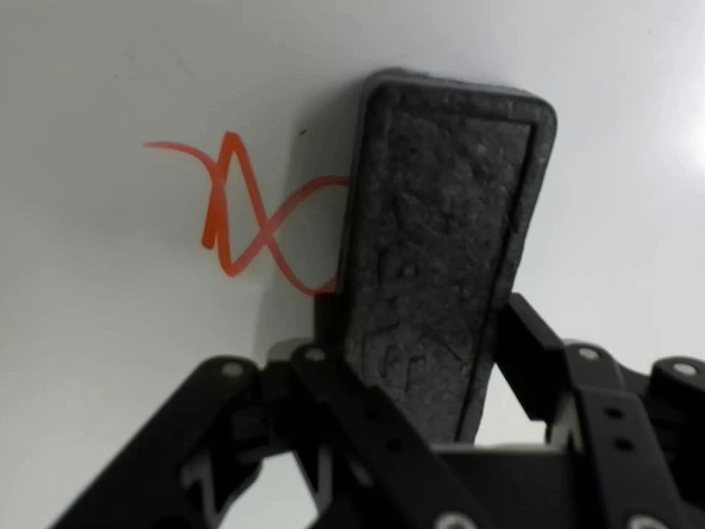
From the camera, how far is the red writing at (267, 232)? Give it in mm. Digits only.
201

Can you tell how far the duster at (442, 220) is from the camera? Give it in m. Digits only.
0.154

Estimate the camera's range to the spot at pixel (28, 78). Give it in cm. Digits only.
17.2

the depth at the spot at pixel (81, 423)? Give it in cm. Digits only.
23.4

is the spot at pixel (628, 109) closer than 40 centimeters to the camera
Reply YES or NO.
YES

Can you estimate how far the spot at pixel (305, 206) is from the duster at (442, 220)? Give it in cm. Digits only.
6.2

